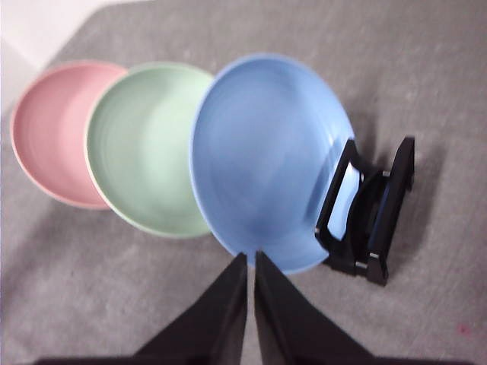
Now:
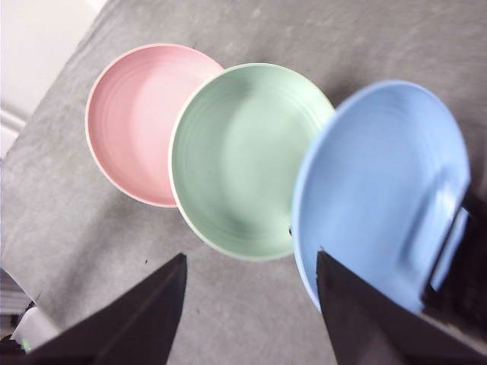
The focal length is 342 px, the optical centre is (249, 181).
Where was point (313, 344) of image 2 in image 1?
hidden
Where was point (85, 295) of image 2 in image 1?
[5, 319]
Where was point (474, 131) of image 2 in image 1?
[362, 118]
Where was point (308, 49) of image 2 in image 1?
hidden
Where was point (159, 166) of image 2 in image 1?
[86, 171]
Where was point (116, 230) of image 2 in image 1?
[43, 250]
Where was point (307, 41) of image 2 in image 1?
hidden
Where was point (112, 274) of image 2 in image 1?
[36, 293]
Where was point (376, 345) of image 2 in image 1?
on the gripper
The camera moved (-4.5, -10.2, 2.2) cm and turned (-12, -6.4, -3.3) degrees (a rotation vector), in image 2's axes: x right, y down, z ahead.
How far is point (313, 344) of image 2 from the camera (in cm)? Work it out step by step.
Same point in image 1: hidden, so can't triangulate
Depth ≈ 34.8 cm
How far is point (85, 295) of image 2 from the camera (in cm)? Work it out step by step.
Same point in image 1: (5, 319)
Lens distortion: small
Without the rotation = (5, 319) rotated by (12, 6.4, 3.3) degrees = (65, 224)
Shift in y = 224 - 295 = -71 px
Pixels from centre = 224 - 181 = 43 px
Depth = (focal length * move down - pixels from centre * move ahead) / shift = (342 * (-10.2) - 43 * 2.2) / (-71) = (-3488.4 - 94.6) / (-71) = -3583 / (-71) = 50.5 cm
